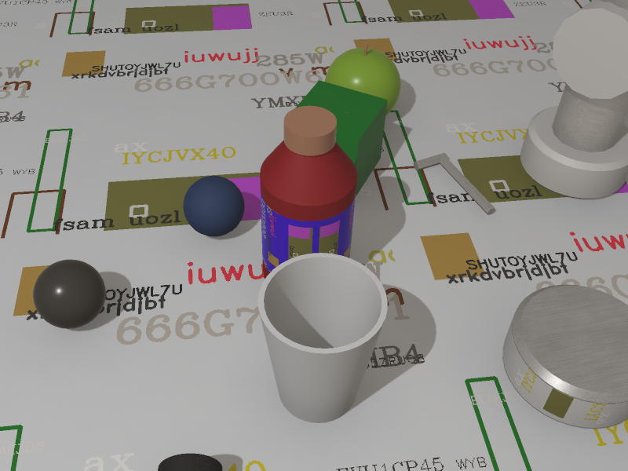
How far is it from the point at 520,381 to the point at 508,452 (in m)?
0.041

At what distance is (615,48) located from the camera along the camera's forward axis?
18.20 inches

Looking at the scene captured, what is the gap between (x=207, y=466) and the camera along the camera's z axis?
0.354 metres

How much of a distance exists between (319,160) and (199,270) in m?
0.134

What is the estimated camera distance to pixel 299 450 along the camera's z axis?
394mm

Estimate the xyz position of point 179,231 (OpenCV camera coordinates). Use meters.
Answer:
(-0.097, -0.003, 0.511)

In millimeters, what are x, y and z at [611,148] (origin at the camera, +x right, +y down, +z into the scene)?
(226, -66, 538)

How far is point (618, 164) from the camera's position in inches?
20.76

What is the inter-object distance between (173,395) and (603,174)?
13.64 inches

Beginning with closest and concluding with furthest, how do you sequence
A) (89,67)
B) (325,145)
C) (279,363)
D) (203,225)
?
1. (279,363)
2. (325,145)
3. (203,225)
4. (89,67)

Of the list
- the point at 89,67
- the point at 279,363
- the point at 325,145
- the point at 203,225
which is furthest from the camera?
the point at 89,67

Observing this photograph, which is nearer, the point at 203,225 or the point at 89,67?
the point at 203,225

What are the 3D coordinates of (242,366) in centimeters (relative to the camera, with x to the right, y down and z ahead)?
(-4.4, 8.0, 43.1)

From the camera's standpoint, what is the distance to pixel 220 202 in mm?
479

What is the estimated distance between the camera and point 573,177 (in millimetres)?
532

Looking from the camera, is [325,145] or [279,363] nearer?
[279,363]

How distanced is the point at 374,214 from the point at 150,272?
16.9 centimetres

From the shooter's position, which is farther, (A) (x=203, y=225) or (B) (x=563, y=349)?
(A) (x=203, y=225)

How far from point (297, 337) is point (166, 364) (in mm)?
83

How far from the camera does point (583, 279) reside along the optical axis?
1.606 feet

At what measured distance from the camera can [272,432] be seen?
0.401 metres

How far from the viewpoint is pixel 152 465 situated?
38.5 centimetres

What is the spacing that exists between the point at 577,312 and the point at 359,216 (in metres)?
0.172
